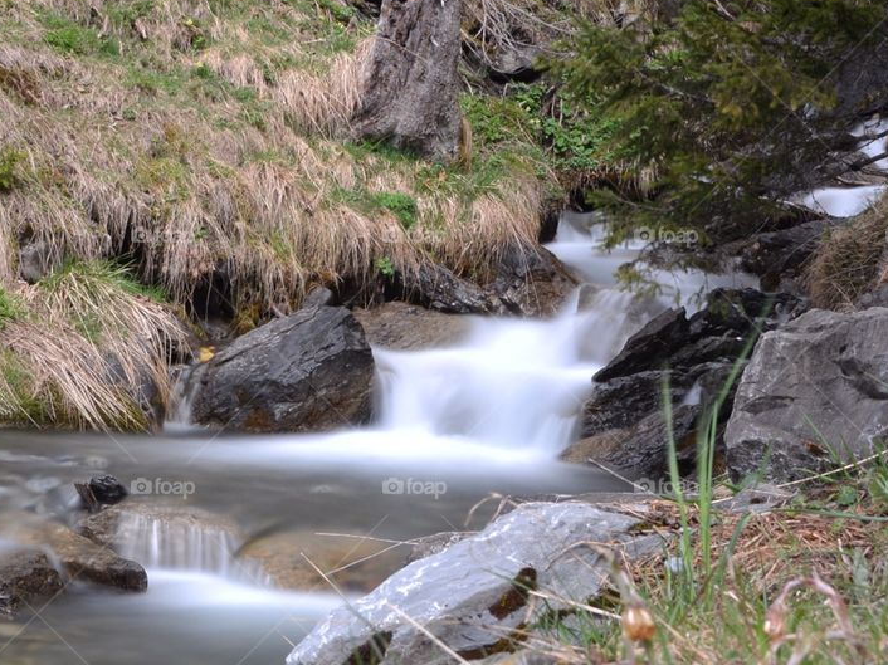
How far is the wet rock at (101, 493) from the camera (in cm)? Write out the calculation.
Opposite edges: (79, 503), (126, 488)
Actual size ≈ 23.6 cm
Apparent size = √((126 - 79)² + (503 - 488)²) = 49 px
Focal length ≈ 1060 px
Depth = focal length × actual size / apparent size = 1060 × 23.6 / 49 = 510.5 cm
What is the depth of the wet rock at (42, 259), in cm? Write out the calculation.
Opposite edges: (18, 261), (62, 261)
Actual size ≈ 30.7 cm
Apparent size = 62 - 18 = 44 px
Depth = focal length × actual size / apparent size = 1060 × 30.7 / 44 = 739.6 cm
